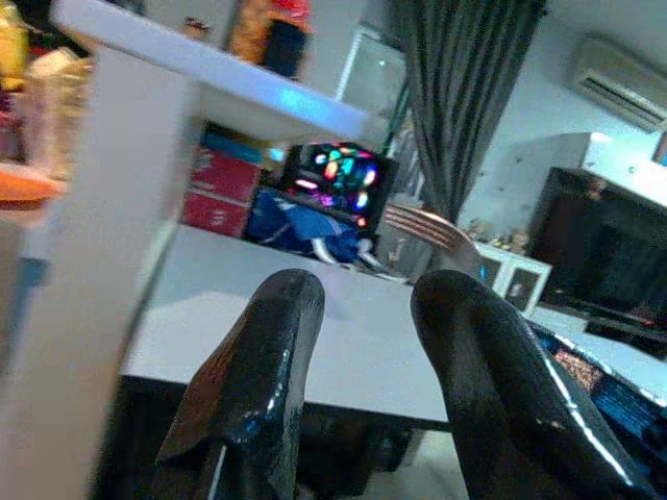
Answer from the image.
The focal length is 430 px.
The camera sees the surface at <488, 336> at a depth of 70 millimeters.
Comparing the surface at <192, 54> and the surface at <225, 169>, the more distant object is the surface at <225, 169>.
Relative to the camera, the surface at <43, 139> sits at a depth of 670 millimeters.
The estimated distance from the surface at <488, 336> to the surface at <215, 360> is 46 millimeters.
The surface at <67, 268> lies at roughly 417 millimeters from the camera.
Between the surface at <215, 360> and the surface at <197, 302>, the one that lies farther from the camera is the surface at <197, 302>.
